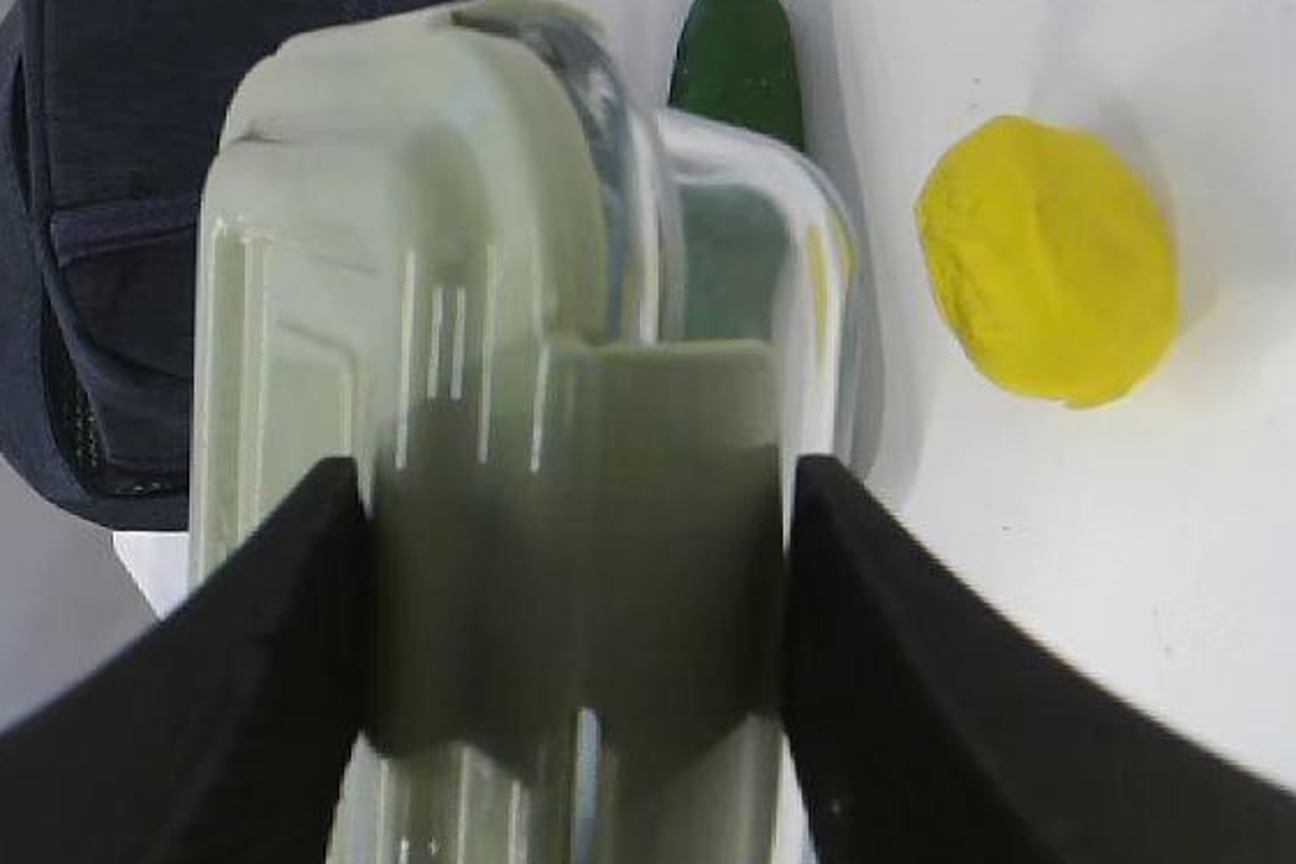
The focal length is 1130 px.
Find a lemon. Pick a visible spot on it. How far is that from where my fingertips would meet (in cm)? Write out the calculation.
Where the fingertips would meet: at (571, 533), depth: about 12.1 cm
Lemon: at (1047, 243), depth: about 24.1 cm
Forward = object depth - fingertip depth = 24.1 - 12.1 = 12.0 cm
Right of the fingertips: about 9.9 cm
Down from the fingertips: about -3.6 cm
Straight-line distance = sqrt(forward^2 + right^2 + down^2) = sqrt(12.0^2 + 9.9^2 + (-3.6)^2) = 16.0 cm
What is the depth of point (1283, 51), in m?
0.25
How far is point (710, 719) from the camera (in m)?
0.10
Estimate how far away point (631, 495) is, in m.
0.10
